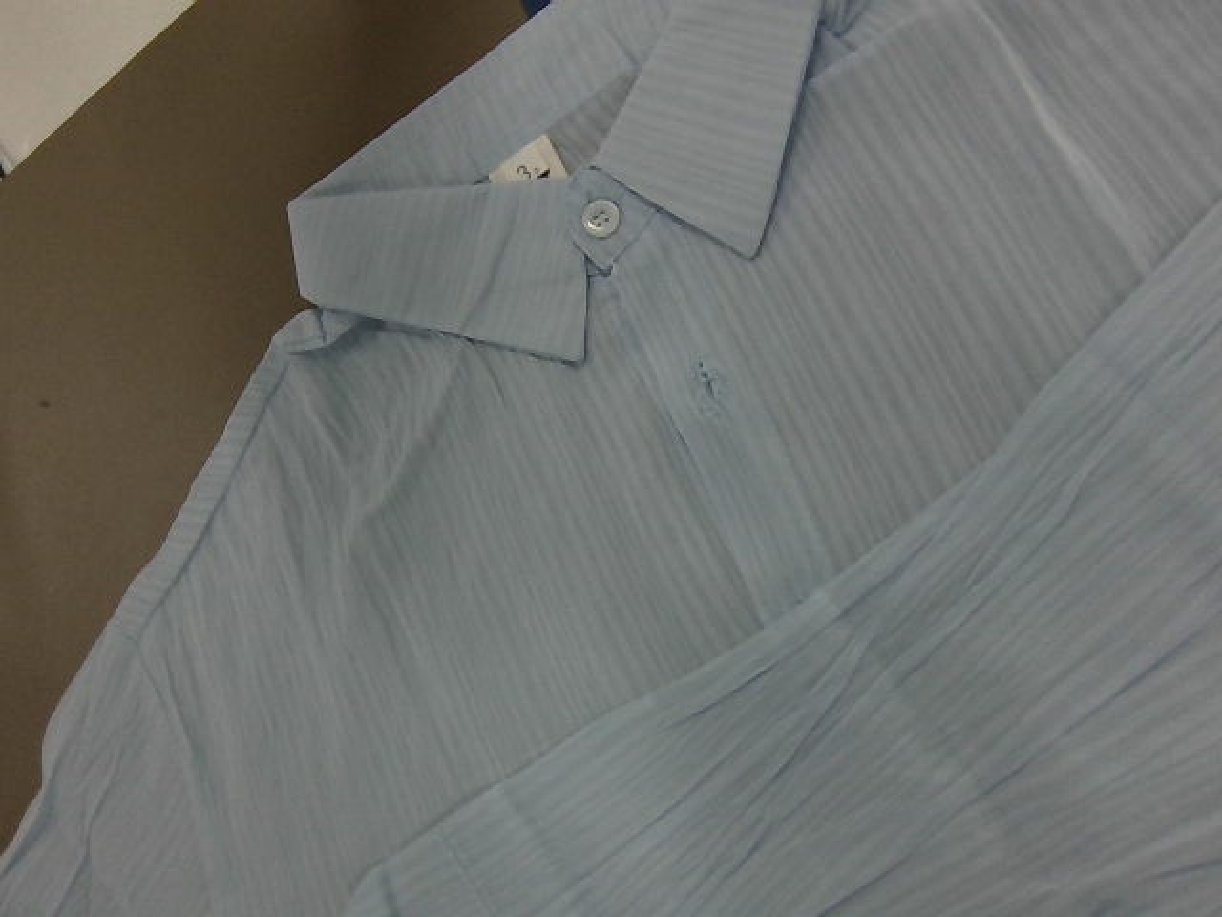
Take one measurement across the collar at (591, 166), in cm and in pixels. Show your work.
Real size ≈ 18.3 cm
Endpoints: (350, 312), (813, 33)
Size in pixels = √((813 − 350)² + (312 − 33)²) = 541 px
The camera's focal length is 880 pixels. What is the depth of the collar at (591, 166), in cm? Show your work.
Distance from the camera = focal length × real size ÷ size in pixels = 880 × 18.3 ÷ 541 = 29.8 cm
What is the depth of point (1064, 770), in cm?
22.5
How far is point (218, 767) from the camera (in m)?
0.336
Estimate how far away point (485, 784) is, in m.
0.290
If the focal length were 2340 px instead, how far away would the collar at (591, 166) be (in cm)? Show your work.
Distance from the camera = focal length × real size ÷ size in pixels = 2340 × 18.3 ÷ 541 = 79.2 cm
